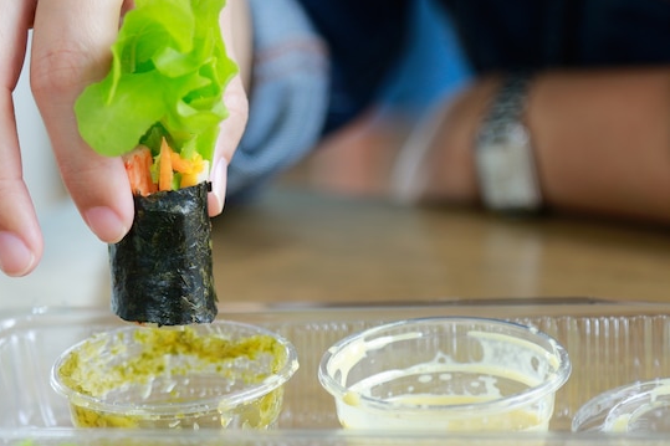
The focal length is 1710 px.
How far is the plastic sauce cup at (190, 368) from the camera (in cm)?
50.8
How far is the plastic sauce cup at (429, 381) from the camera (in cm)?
50.3
